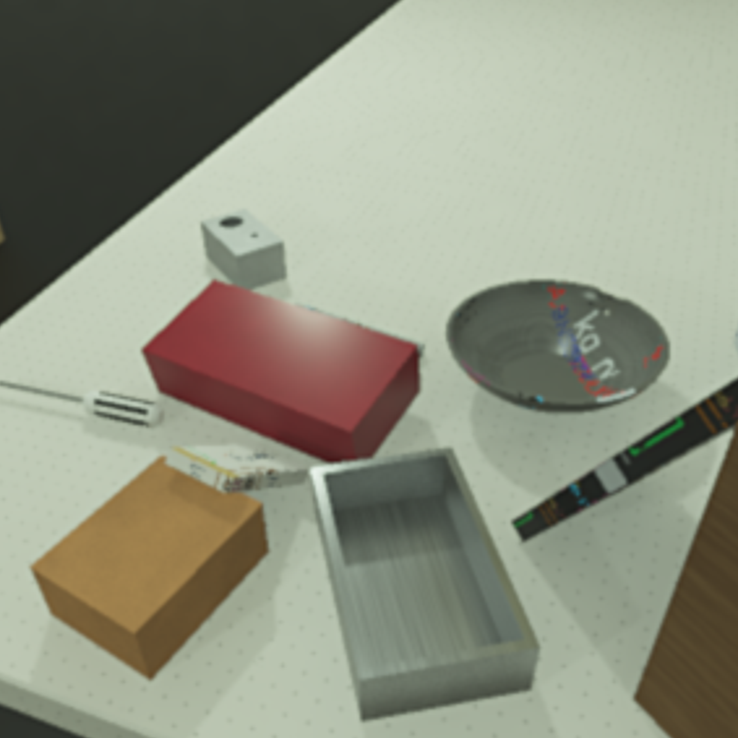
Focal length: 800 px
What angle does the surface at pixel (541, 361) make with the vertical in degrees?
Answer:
87
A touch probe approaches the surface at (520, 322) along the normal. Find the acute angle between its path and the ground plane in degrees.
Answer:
50
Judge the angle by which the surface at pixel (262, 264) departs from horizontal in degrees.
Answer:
89
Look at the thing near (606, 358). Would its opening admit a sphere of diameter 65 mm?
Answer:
yes
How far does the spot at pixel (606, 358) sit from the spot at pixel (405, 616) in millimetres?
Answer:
228
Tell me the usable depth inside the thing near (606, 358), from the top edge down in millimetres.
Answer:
32
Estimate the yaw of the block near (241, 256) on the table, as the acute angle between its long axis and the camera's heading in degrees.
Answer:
32
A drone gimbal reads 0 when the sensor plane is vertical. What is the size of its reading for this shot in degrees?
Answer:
37
